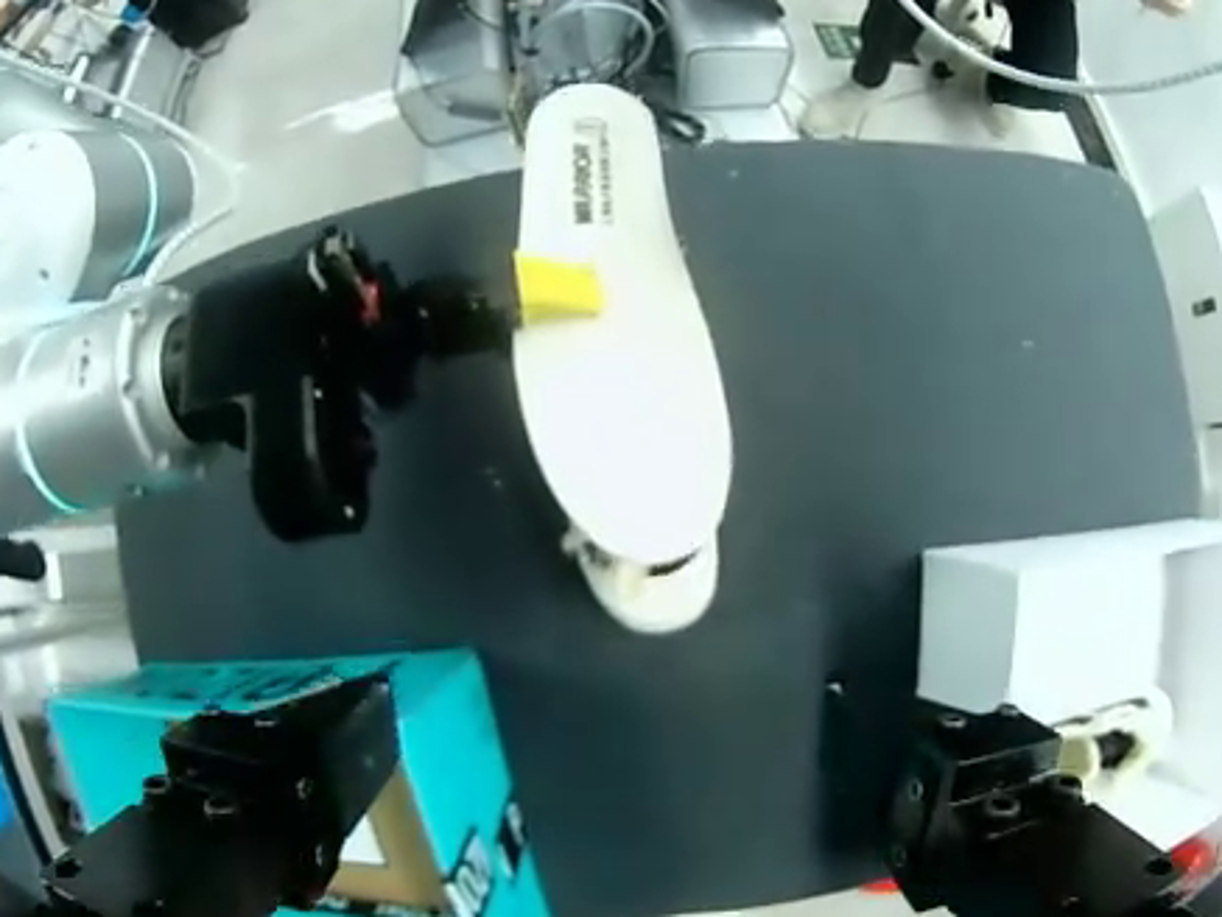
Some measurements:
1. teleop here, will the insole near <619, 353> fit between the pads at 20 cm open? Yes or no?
Yes.
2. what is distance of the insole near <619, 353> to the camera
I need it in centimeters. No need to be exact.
Approximately 24 cm.
